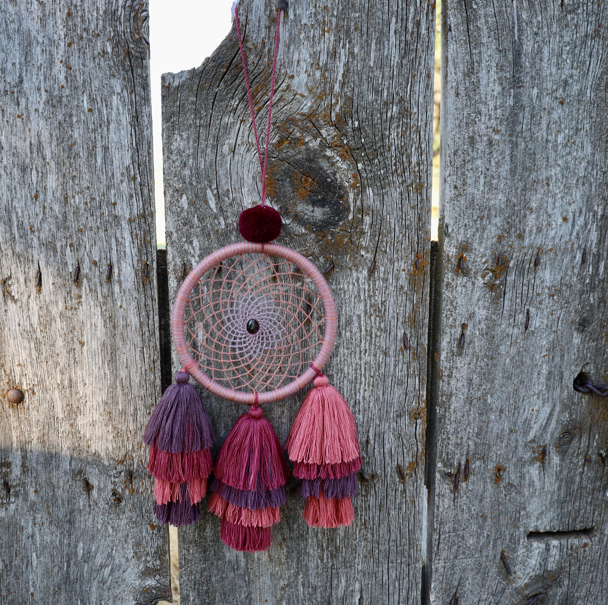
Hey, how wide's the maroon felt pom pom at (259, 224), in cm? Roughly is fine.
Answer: roughly 4 centimetres
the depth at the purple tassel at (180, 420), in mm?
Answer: roughly 570 millimetres
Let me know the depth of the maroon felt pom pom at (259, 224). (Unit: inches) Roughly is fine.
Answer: roughly 22 inches
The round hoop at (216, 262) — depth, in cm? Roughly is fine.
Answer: roughly 58 centimetres
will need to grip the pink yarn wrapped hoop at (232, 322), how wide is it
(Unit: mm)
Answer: roughly 156 millimetres
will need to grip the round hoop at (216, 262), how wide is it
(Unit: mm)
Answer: roughly 154 millimetres
